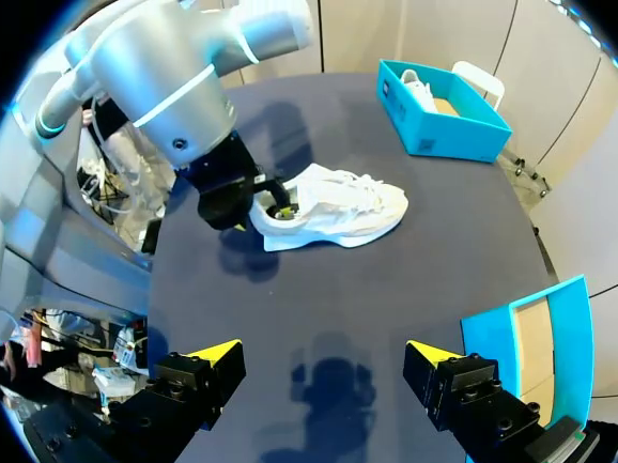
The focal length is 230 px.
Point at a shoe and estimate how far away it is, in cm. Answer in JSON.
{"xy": [346, 209], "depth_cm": 33.9}
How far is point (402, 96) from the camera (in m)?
0.438
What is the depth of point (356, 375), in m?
0.336
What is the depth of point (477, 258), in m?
0.399
